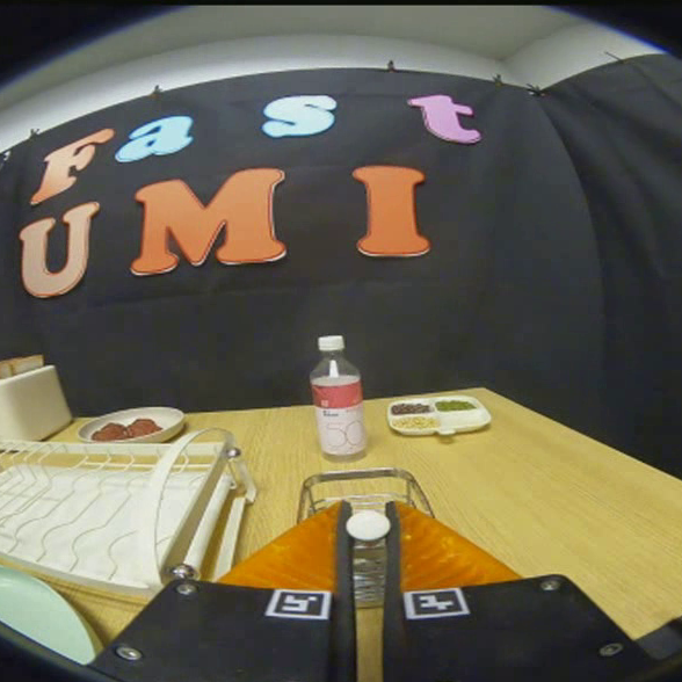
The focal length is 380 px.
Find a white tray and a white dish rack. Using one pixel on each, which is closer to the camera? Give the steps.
White tray: at (440, 413), depth ≈ 57.3 cm
White dish rack: at (67, 506), depth ≈ 30.7 cm
Depths: 30.7 < 57.3
Answer: white dish rack
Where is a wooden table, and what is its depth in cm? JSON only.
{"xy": [590, 510], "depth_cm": 26.2}
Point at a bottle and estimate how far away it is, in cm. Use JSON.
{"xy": [339, 397], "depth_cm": 43.2}
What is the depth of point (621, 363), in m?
0.749
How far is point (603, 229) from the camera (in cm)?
72.2
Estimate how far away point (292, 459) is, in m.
0.472
